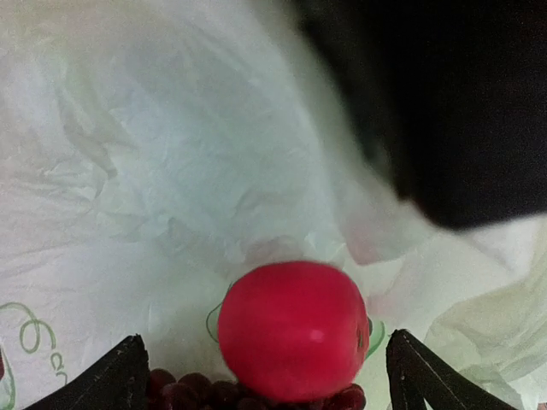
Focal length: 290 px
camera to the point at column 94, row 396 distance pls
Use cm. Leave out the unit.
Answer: 6
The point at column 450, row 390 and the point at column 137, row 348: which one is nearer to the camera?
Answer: point at column 450, row 390
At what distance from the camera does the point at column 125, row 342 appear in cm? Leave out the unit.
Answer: 8
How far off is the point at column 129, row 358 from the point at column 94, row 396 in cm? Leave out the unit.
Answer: 2
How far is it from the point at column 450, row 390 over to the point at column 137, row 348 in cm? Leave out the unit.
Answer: 10
